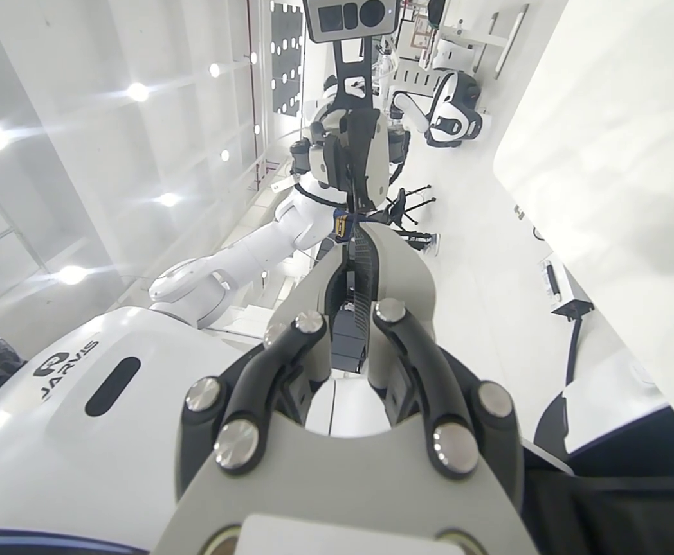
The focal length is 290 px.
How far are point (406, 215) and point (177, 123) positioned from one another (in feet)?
14.701

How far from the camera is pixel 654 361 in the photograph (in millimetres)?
244

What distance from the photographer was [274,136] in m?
7.398

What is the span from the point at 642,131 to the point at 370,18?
308mm

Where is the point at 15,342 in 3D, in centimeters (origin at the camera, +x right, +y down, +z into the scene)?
(-416.2, 79.2, 405.3)

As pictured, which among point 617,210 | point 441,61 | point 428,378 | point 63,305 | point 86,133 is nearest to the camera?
point 428,378

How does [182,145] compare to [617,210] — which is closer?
[617,210]

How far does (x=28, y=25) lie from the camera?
301.7cm

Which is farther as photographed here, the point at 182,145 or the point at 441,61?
the point at 182,145

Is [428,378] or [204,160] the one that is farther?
[204,160]

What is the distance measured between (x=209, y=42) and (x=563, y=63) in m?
6.895

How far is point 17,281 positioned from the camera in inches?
153.96

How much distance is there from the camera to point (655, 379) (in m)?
0.243

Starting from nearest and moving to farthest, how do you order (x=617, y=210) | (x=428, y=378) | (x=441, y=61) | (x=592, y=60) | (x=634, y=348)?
(x=428, y=378) → (x=634, y=348) → (x=617, y=210) → (x=592, y=60) → (x=441, y=61)

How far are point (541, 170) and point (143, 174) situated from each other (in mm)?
5832

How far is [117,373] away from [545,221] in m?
0.605

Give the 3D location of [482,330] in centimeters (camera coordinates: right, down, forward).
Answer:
(93.7, 32.7, 185.3)

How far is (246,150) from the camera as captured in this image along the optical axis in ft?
23.051

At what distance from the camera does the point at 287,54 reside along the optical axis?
627.0 centimetres

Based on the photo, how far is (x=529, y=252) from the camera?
147.0cm

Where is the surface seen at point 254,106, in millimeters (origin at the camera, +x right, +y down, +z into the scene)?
(-2087, -4357, 6839)

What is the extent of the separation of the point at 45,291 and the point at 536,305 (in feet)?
18.620

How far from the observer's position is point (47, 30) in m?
3.164
